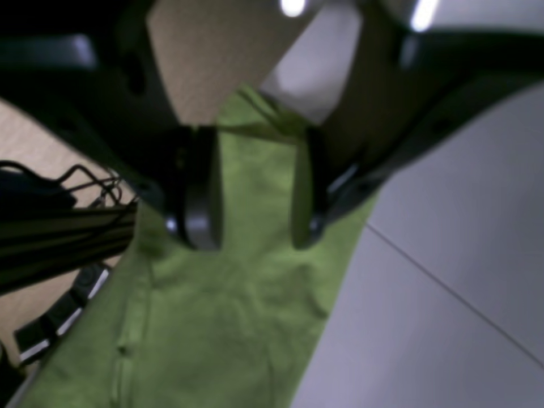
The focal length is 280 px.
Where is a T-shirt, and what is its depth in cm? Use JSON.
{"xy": [208, 318], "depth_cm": 19.7}
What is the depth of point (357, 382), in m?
0.19
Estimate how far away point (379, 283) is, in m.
0.20
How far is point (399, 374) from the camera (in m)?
0.19
